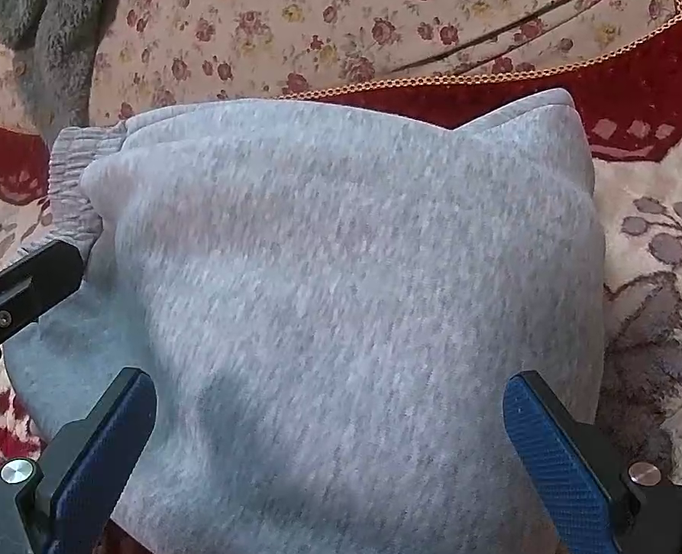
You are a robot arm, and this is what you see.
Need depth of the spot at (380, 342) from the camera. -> Approximately 142 millimetres.
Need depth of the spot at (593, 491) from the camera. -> Approximately 69 millimetres.
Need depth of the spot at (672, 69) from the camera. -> Approximately 312 millimetres.
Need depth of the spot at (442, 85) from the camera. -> Approximately 441 millimetres.
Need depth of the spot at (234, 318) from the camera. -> Approximately 155 millimetres.
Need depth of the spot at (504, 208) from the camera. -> Approximately 155 millimetres.
